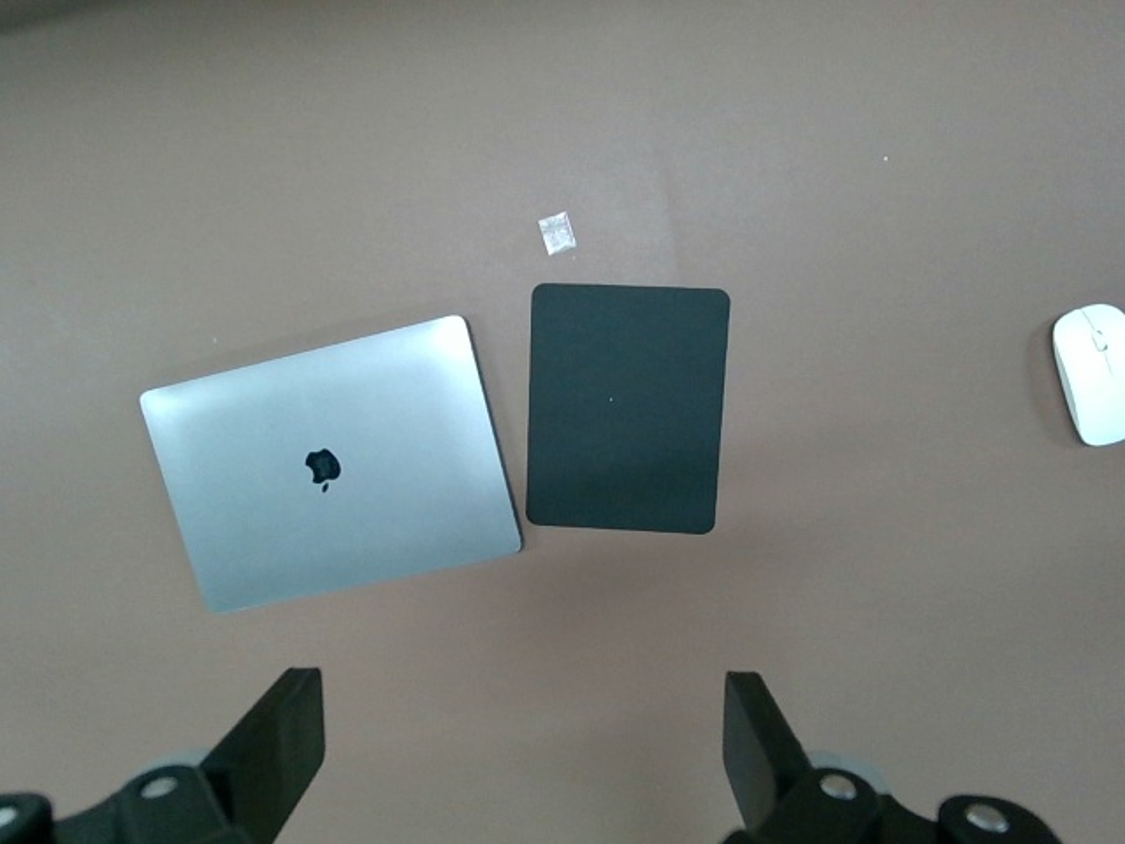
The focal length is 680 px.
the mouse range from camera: 520 millimeters
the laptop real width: 208 millimeters
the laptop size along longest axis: 301 millimeters
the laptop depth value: 589 millimeters
